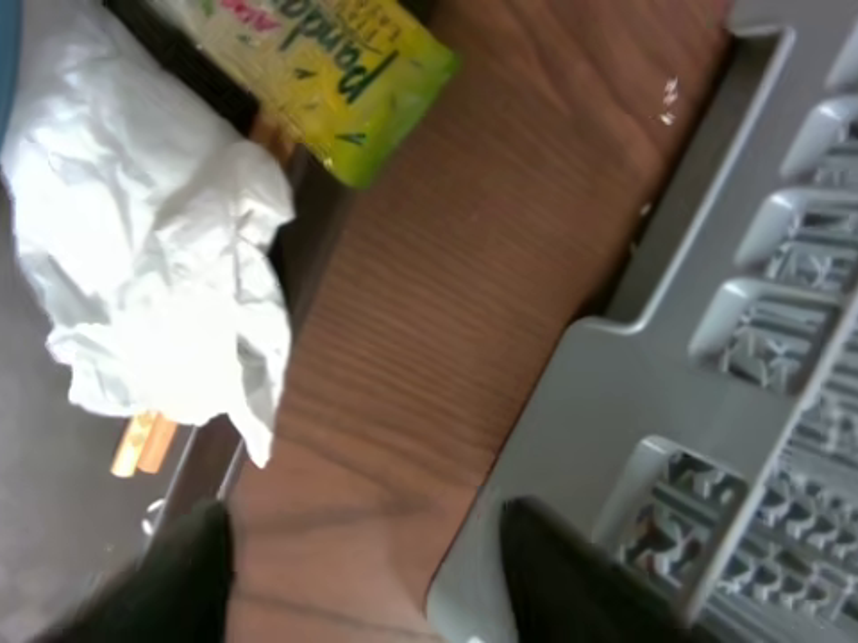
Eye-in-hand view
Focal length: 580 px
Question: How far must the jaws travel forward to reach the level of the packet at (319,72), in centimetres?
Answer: I'd say 11.3 centimetres.

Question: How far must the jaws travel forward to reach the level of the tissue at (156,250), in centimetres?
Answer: I'd say 7.8 centimetres.

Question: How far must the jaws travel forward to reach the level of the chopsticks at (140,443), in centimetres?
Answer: I'd say 7.9 centimetres.

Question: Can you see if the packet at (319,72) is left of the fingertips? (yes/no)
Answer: Yes.

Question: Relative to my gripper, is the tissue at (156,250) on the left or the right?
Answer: Confirmed: left.

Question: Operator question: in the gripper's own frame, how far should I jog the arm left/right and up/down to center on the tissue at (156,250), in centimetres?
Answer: The alignment correction needed for the tissue at (156,250) in the gripper's frame is 5.6 centimetres left and 2.1 centimetres up.

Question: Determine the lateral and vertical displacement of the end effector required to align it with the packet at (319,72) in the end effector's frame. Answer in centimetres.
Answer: Aligning the claw with the packet at (319,72) in gripper coordinates takes 1.4 centimetres left and 6.4 centimetres up.

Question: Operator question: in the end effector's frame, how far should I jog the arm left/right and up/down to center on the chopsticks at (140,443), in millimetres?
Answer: Move the gripper 72 millimetres left and 45 millimetres down.

